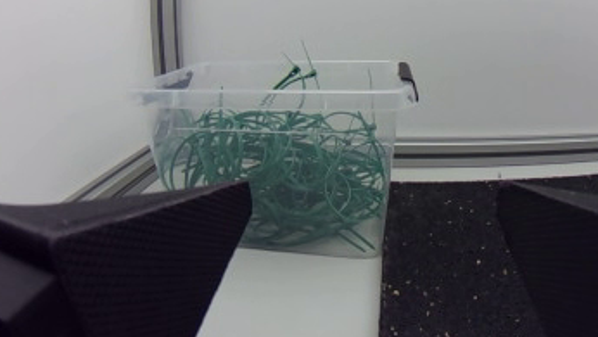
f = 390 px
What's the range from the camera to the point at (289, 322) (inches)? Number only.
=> 12.3
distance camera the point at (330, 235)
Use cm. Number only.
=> 38.8
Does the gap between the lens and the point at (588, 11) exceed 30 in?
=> No.
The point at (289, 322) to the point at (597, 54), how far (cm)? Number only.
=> 61.6
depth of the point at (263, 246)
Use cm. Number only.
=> 41.3
